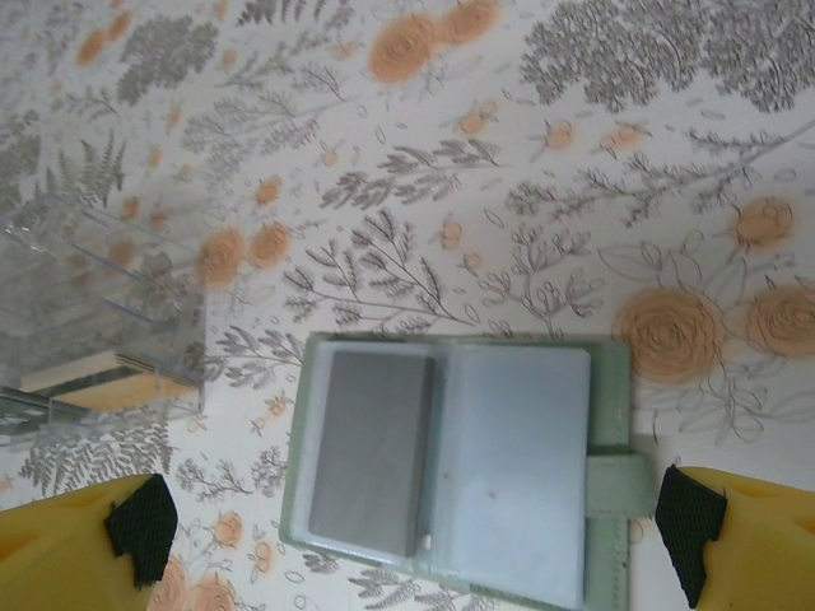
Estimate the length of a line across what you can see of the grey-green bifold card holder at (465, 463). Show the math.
Physical size ≈ 16.4 cm
Edge pixels: (288, 466), (652, 477)
Size in pixels = √((652 − 288)² + (477 − 466)²) = 364 px
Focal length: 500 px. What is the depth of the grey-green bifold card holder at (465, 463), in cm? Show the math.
Depth = focal length × physical size / size in pixels = 500 × 16.4 / 364 = 22.5 cm
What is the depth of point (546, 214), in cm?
22.9
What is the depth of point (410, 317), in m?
0.247
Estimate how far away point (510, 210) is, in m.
0.238
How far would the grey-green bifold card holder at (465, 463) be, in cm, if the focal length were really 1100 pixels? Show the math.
Depth = focal length × physical size / size in pixels = 1100 × 16.4 / 364 = 49.6 cm
